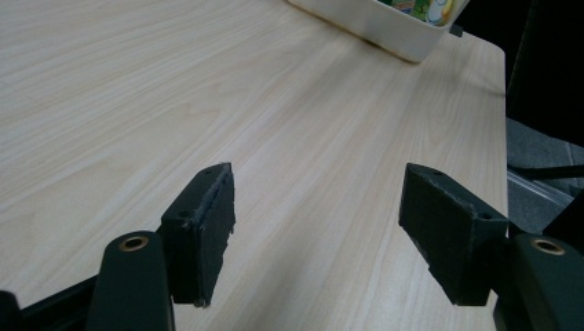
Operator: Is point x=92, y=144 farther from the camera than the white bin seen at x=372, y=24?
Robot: no
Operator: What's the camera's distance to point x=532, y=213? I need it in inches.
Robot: It's about 43.0 in away.
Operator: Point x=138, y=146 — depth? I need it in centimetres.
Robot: Close to 19.7 cm.
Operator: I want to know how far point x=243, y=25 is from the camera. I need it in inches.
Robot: Somewhere near 13.4 in.
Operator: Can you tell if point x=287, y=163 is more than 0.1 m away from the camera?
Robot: yes
